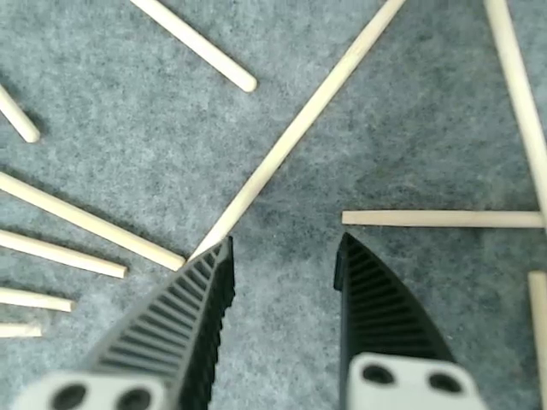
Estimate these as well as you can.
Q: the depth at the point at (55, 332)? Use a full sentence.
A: Measured from the camera, the point at (55, 332) is 6.1 in away.
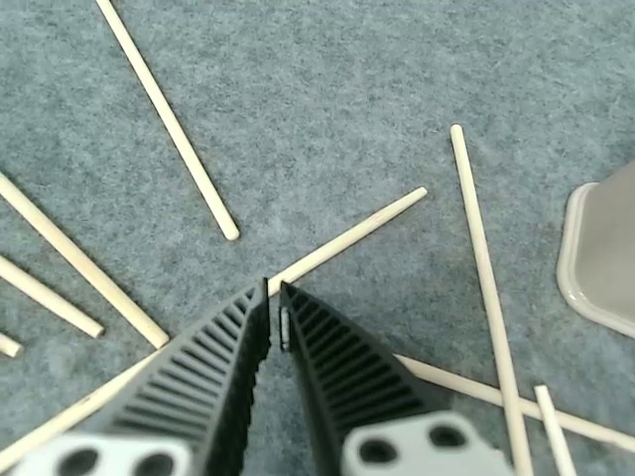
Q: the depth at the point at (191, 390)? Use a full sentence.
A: Measured from the camera, the point at (191, 390) is 3.5 in away.
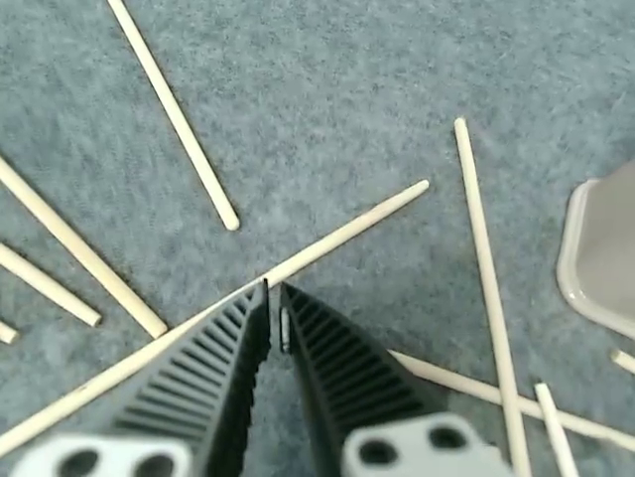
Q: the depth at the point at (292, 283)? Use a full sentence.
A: Measured from the camera, the point at (292, 283) is 6.5 in away.
